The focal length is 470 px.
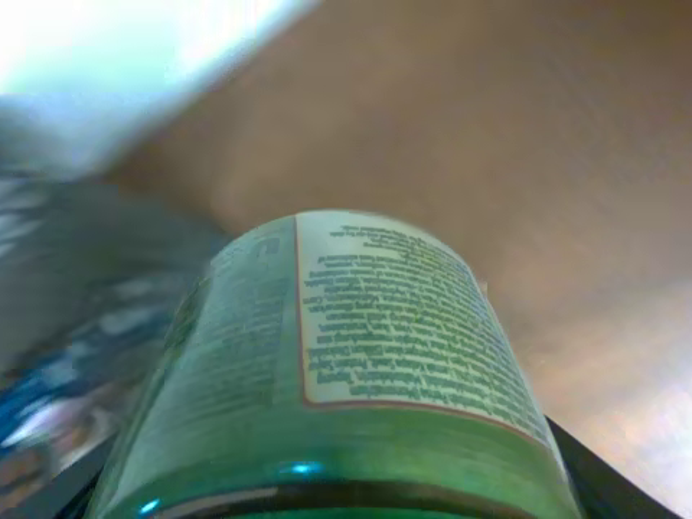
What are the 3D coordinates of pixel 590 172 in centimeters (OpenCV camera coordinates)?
(22.0, -7.9, 41.9)

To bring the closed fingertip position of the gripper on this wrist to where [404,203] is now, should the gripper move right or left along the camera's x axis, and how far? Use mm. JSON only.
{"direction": "right", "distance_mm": 59}

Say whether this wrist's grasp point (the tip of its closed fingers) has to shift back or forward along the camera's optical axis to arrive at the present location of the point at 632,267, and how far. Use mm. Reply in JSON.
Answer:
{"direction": "forward", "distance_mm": 305}

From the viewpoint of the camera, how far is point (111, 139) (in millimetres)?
539

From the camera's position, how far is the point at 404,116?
0.484 m

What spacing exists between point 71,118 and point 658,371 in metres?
0.602

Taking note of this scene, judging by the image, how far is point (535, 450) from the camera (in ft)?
0.212

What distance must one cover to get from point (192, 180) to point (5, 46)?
22.6 centimetres

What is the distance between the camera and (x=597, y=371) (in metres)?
0.401

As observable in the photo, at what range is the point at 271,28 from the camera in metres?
0.493

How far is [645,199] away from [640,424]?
0.624 ft

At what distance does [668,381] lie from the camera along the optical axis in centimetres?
38.3

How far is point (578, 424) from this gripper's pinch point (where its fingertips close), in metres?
0.383

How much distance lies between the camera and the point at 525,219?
1.422ft

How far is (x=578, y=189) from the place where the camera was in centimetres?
42.1

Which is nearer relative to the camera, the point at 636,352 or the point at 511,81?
the point at 636,352

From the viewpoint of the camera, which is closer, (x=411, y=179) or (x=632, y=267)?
(x=632, y=267)

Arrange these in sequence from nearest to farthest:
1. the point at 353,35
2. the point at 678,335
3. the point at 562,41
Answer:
the point at 678,335 < the point at 562,41 < the point at 353,35

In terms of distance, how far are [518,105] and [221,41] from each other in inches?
11.94

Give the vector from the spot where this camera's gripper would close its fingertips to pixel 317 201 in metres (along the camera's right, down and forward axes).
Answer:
(-0.030, -0.098, 0.413)

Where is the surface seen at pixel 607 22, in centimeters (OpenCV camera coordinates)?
(24.1, -21.8, 42.6)

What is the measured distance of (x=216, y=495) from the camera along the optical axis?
5.1cm

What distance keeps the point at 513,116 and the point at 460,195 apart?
90mm

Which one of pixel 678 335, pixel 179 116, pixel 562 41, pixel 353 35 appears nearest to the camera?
pixel 678 335

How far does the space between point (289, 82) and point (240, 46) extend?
2.60 inches

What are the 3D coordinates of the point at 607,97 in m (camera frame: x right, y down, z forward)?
(0.237, -0.147, 0.420)

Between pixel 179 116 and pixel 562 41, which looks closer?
pixel 562 41
